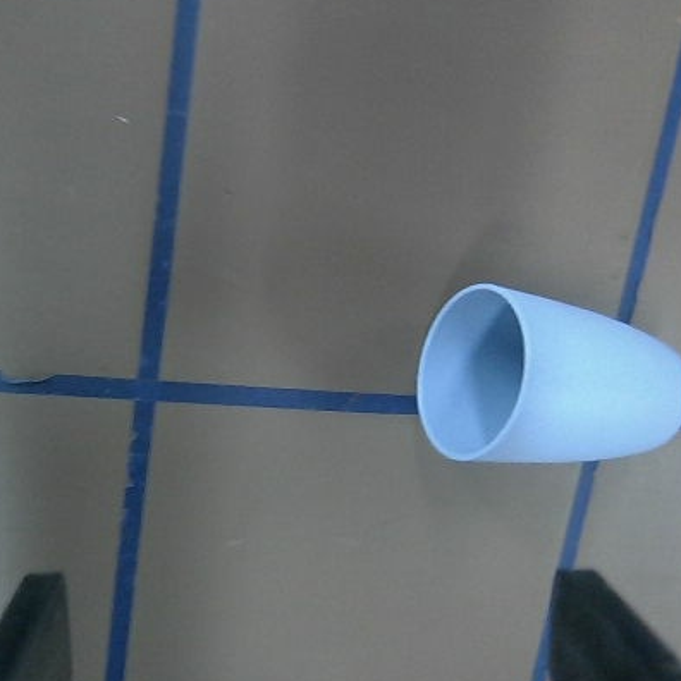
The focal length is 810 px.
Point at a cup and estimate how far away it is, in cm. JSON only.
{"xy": [532, 379], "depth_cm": 31.7}
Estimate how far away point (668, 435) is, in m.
0.37
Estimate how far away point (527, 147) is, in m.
0.38
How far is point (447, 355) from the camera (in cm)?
38.3
